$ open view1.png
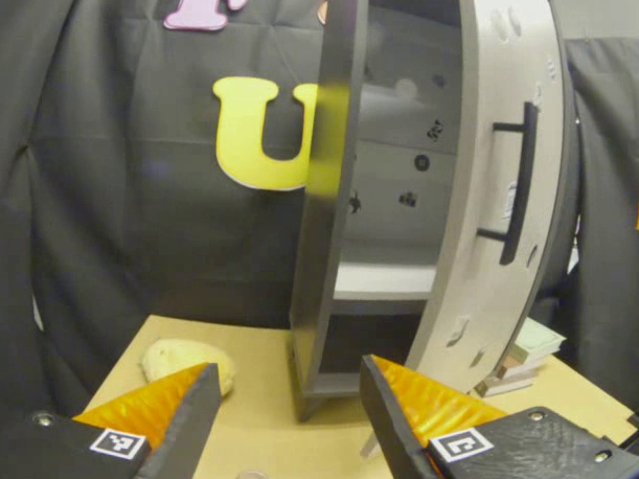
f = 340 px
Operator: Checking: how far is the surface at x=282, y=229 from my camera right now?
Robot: approximately 882 millimetres
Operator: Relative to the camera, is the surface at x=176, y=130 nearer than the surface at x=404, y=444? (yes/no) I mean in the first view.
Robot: no
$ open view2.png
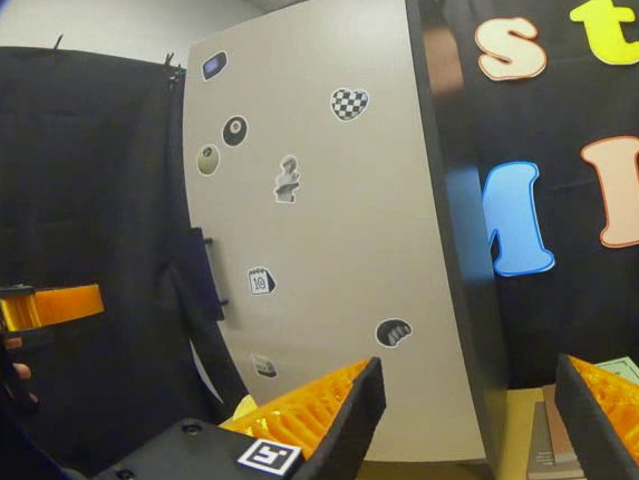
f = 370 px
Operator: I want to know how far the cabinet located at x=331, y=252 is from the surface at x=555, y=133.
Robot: approximately 667 millimetres
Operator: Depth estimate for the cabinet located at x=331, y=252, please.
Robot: approximately 447 millimetres
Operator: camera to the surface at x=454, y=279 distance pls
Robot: approximately 373 millimetres
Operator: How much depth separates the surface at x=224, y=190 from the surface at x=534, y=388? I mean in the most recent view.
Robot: approximately 167 millimetres
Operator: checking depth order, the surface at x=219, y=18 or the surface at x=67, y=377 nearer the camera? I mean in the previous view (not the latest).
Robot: the surface at x=219, y=18
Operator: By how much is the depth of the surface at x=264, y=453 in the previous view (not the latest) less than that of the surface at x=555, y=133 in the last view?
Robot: 184 millimetres
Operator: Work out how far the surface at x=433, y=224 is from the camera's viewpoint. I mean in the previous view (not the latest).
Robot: approximately 803 millimetres
